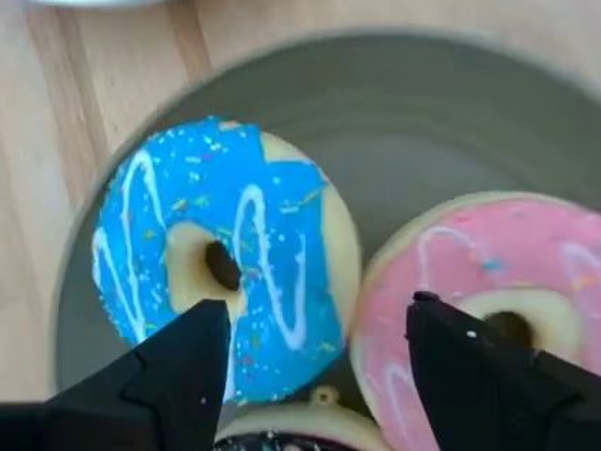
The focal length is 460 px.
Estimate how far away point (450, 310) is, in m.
0.091
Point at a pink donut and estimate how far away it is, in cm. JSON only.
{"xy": [501, 243], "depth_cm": 10.9}
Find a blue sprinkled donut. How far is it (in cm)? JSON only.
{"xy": [216, 183], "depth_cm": 11.9}
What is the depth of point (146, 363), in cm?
7.0
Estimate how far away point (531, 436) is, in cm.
6.1
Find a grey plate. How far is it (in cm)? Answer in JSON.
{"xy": [428, 120], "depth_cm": 14.0}
